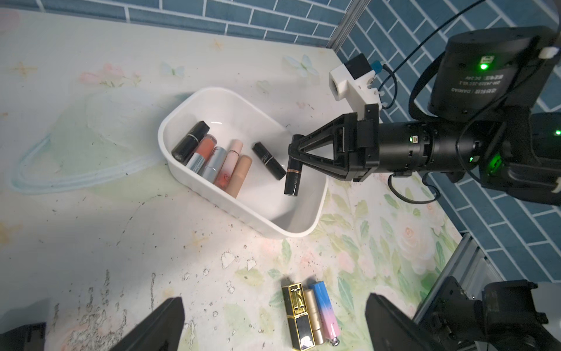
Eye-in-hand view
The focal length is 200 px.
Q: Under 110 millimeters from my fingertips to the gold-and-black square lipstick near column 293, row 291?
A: No
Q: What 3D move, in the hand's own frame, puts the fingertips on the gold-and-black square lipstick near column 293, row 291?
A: Right by 27 millimeters; down by 162 millimeters; forward by 125 millimeters
